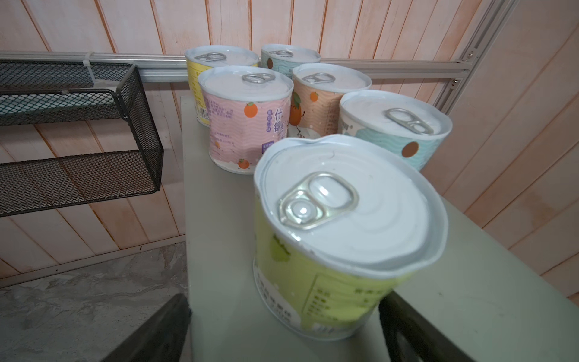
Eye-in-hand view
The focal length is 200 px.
Should the end effector go left or right so it's aligned with the white-lidded tin at (387,118)? Use a full sentence.
To bring the tool in line with the white-lidded tin at (387,118), nudge it right.
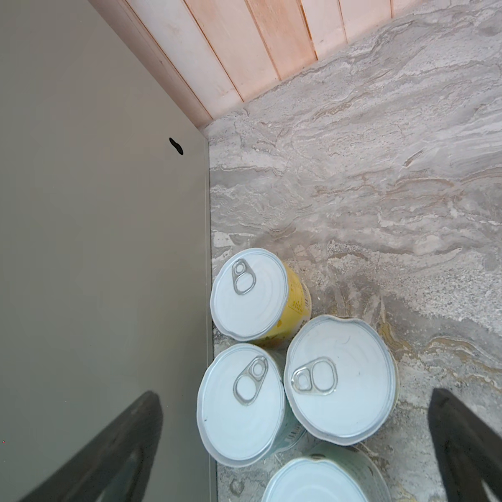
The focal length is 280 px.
Should the end effector go left or right so it's aligned with the small white-capped can at (340,377)? Use a full sentence.
To bring the tool in line with the small white-capped can at (340,377), nudge it right.
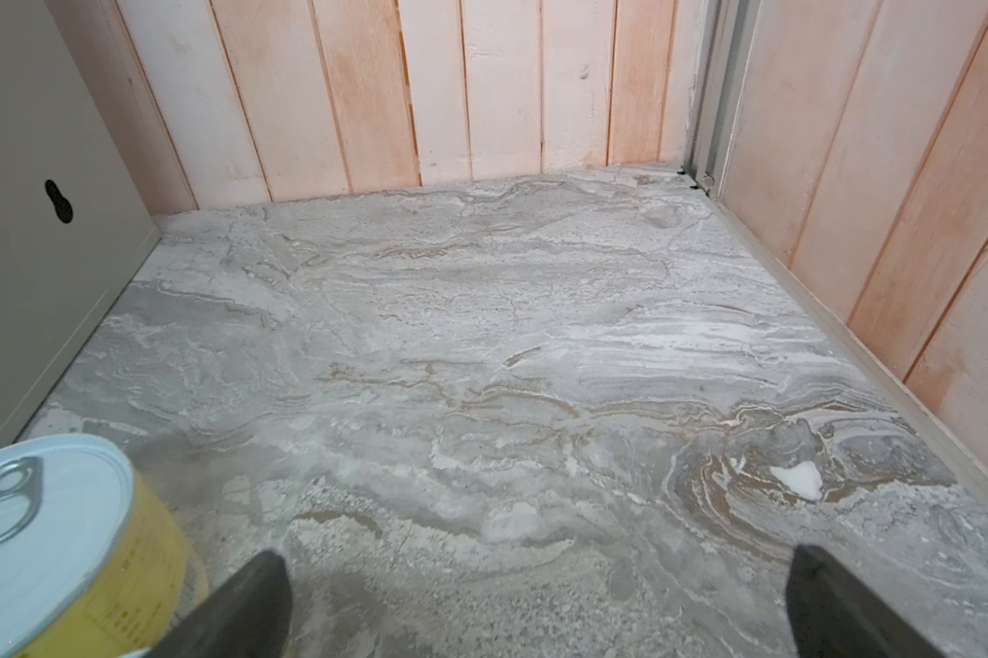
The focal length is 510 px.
Should the end effector go left or right so it's aligned with the can at (33,569)? Use a full sentence.
To bring the tool in line with the can at (33,569), nudge it left.
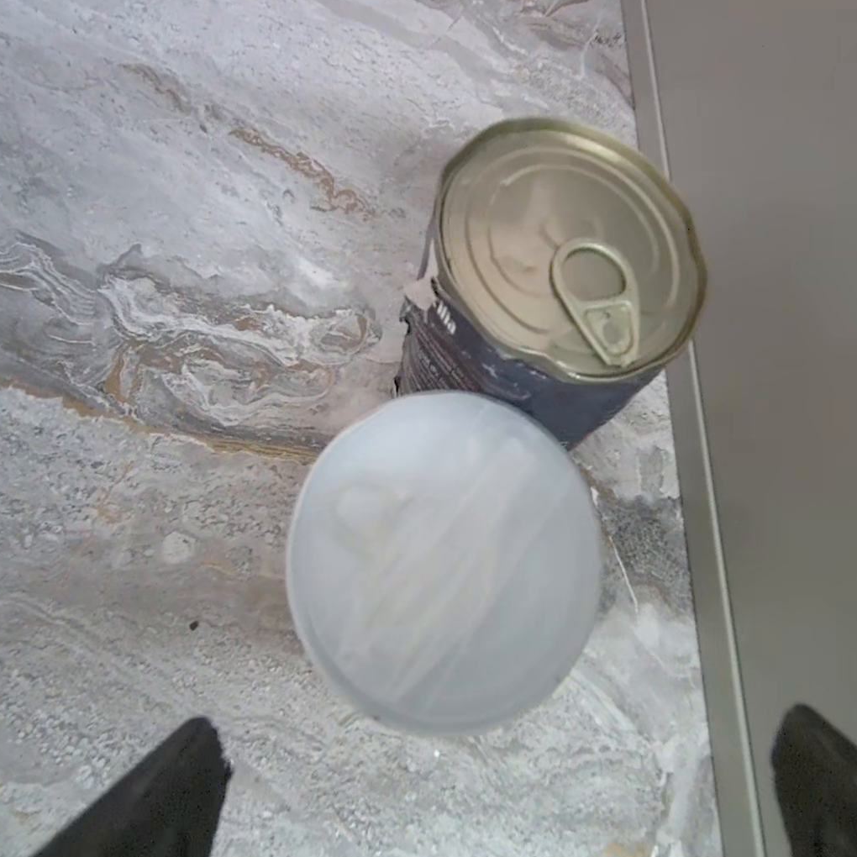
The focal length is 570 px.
Should the end effector go left or right so it's aligned with the can? Use a full sentence.
To bring the tool in line with the can, nudge it right.
